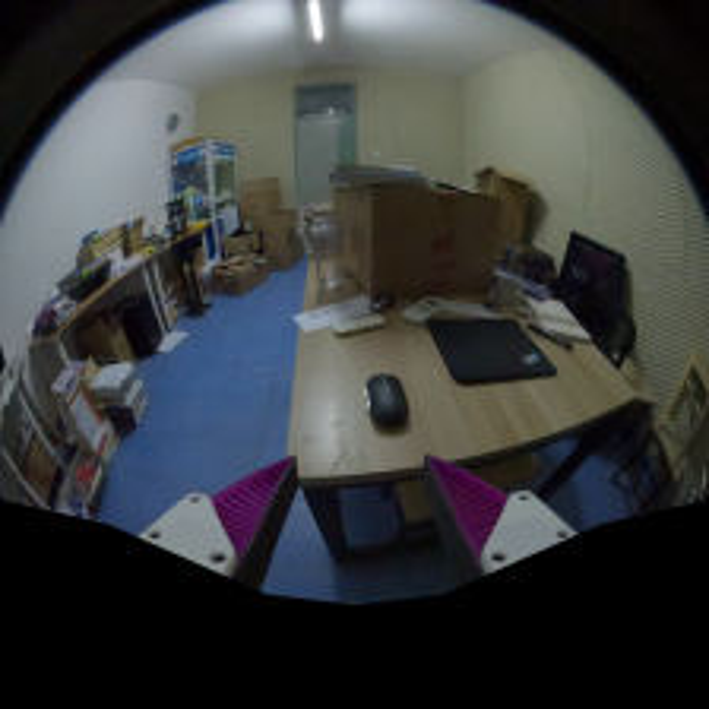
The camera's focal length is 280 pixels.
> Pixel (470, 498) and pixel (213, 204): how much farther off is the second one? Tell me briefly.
Relative to pixel (470, 498), pixel (213, 204) is further back by 97.4 in.
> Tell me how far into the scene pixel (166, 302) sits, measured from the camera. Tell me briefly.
The camera's distance to pixel (166, 302) comes out to 84.8 in.
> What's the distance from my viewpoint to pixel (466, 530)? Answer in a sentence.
Seen from the camera, pixel (466, 530) lies at a depth of 3.2 in.
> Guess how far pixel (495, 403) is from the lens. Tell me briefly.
In camera coordinates, pixel (495, 403) has a depth of 16.4 in.
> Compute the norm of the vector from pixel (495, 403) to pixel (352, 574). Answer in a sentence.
In the real scene, pixel (495, 403) and pixel (352, 574) are separated by 30.1 in, point to point.
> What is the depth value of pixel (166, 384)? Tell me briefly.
Judging by eye, pixel (166, 384) is 59.8 in from the camera.
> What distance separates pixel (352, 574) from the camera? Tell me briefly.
Measured from the camera, pixel (352, 574) is 27.9 in away.
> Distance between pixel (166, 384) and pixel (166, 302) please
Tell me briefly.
The distance separating pixel (166, 384) and pixel (166, 302) is roughly 42.8 in.
